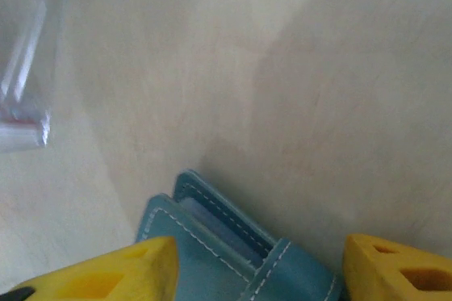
Estimate the sideways and vertical offset of the card holder at x=244, y=278 from the gripper's line of sight. Give it in centimeters.
Answer: 0.4cm to the left, 0.5cm down
